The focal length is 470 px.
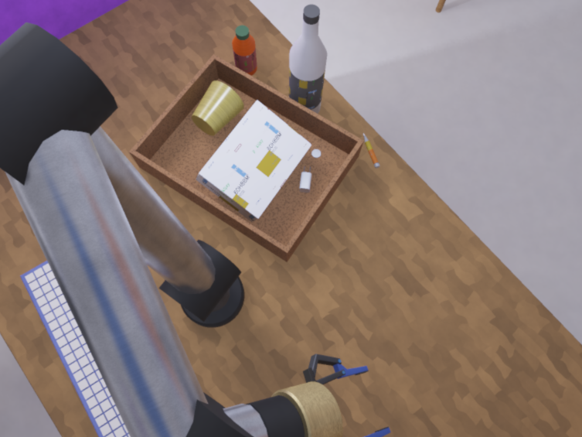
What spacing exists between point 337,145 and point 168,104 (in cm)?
41.4

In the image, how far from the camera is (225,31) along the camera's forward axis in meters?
1.188

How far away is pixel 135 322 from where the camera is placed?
40.2 cm

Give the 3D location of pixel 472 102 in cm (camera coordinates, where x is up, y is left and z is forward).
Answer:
(49.9, -78.2, 200.7)

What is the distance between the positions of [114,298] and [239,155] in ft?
1.989

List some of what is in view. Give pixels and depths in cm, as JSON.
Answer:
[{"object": "marker", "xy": [371, 152], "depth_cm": 106.7}, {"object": "box", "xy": [253, 162], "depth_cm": 97.4}, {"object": "bottle", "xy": [244, 50], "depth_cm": 105.7}, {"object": "charger", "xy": [305, 182], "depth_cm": 102.2}]

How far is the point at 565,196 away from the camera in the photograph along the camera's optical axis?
1867 mm

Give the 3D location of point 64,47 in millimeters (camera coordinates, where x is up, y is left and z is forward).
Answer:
(137, 181, 376)

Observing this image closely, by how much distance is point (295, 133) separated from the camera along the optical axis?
1.011 metres

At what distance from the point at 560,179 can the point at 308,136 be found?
4.362ft

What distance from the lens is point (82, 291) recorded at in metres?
0.391

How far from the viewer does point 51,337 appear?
917 millimetres

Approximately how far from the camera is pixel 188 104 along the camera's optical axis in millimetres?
1081

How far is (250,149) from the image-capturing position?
38.39 inches

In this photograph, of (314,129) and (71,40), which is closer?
(314,129)

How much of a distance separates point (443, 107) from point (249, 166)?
131.8cm

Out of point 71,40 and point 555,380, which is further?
point 71,40
